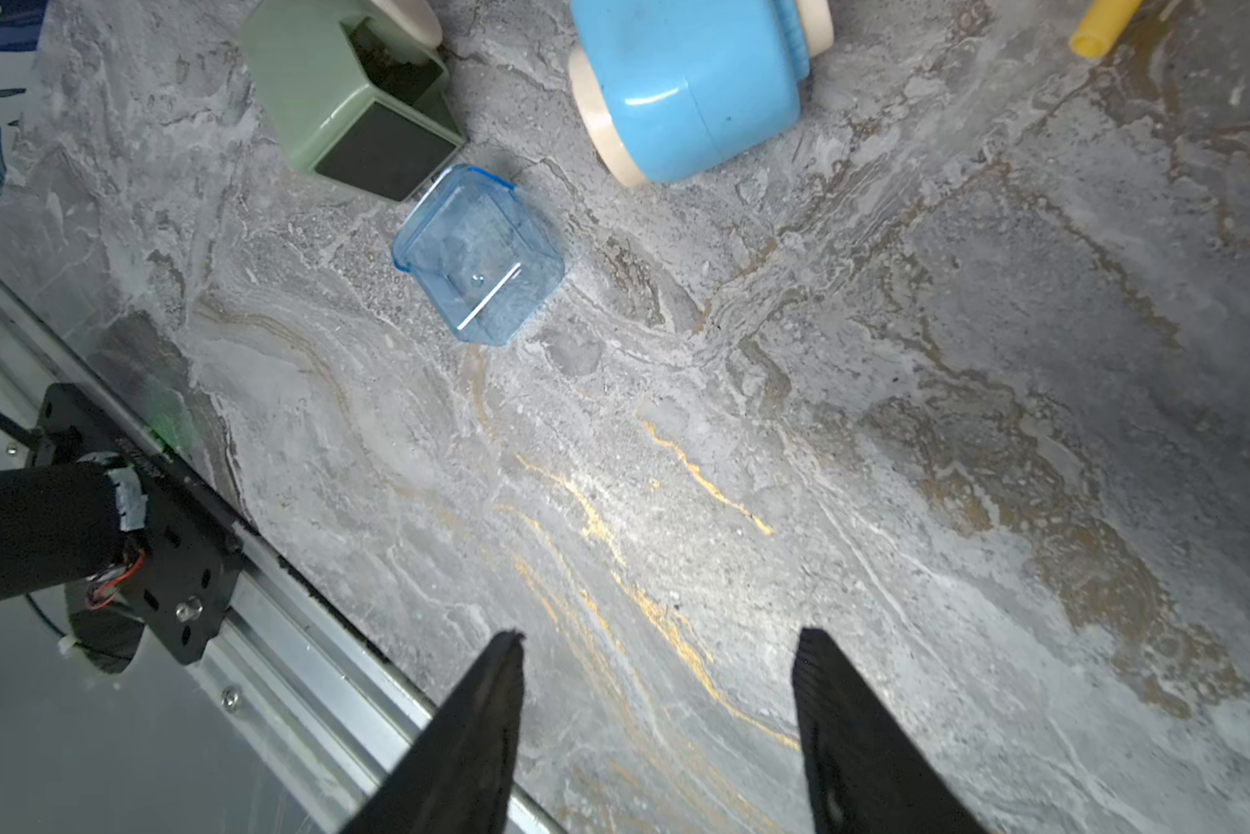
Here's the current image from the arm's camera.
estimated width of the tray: 7.5 centimeters.
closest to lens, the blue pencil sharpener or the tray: The blue pencil sharpener.
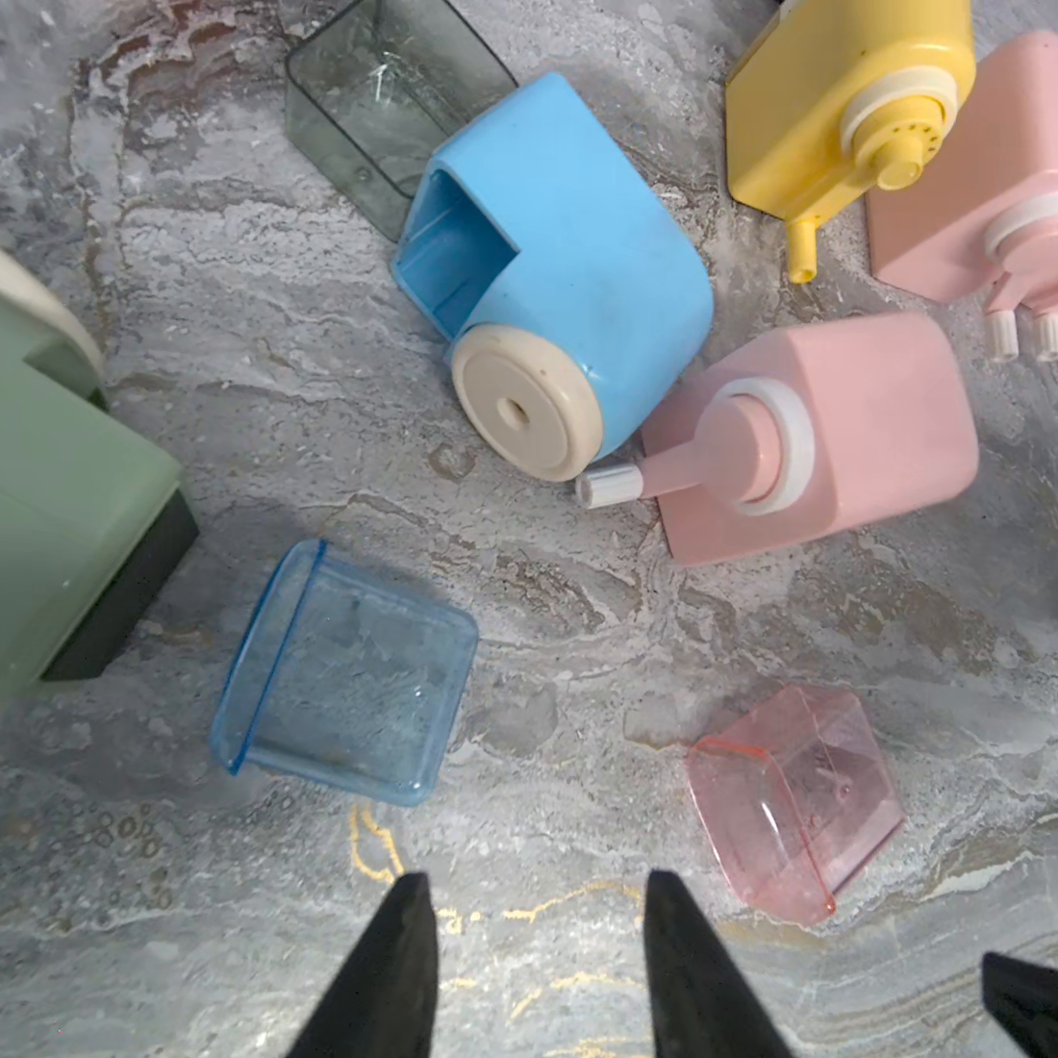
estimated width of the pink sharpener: 5.2 centimeters.
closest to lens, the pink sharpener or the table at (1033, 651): The pink sharpener.
